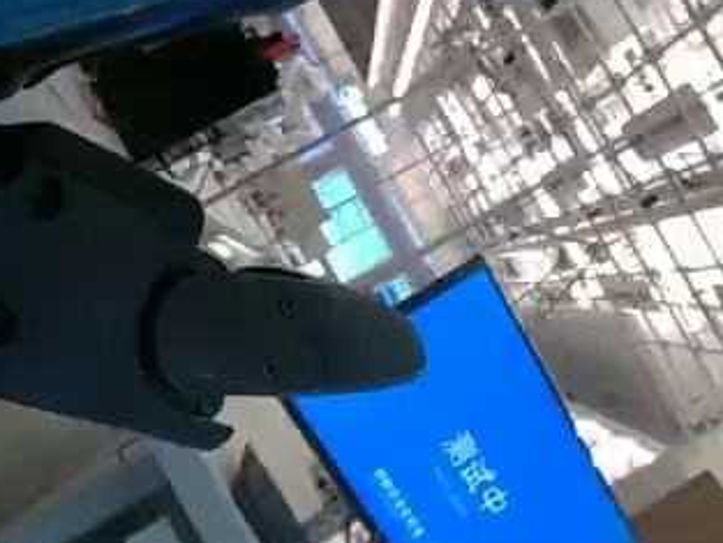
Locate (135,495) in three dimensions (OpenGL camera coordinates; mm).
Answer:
(-273, -270, -1122)

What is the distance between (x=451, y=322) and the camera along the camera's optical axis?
46.55 inches

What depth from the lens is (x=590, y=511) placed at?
125.8 centimetres

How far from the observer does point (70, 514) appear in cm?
113.0

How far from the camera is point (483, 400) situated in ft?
3.965

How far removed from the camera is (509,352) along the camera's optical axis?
1.202 meters

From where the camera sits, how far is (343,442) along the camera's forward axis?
1.196 m

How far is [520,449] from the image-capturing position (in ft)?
4.031

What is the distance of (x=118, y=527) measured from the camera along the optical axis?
1.122 metres

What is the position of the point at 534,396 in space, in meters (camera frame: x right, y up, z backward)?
(0.232, -0.166, -1.219)

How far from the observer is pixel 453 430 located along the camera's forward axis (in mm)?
1211
